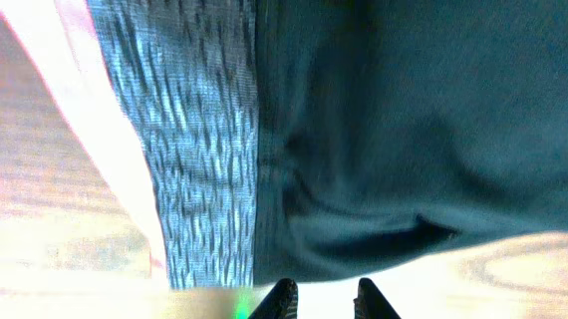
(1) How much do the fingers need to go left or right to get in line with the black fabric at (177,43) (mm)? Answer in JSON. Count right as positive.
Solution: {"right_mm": -36}
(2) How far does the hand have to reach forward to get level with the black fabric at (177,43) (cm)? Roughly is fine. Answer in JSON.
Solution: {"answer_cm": 2}
